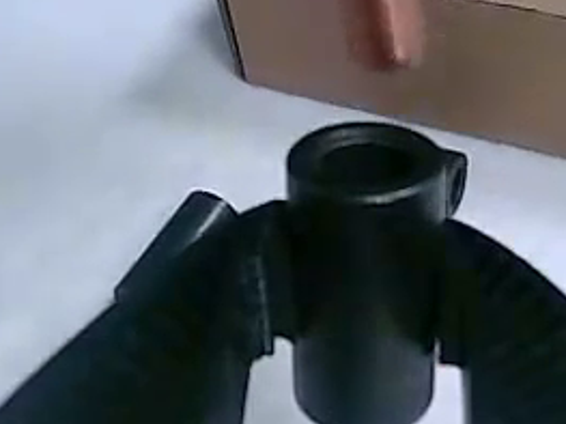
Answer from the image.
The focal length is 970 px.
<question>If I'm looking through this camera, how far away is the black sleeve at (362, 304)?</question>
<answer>12.5 cm.</answer>
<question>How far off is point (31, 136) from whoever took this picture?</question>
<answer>31.6 cm.</answer>
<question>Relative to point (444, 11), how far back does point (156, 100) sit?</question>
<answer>6.2 cm.</answer>
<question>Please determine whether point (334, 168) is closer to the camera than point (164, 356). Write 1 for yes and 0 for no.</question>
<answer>0</answer>
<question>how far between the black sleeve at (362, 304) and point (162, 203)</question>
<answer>17.0 cm.</answer>
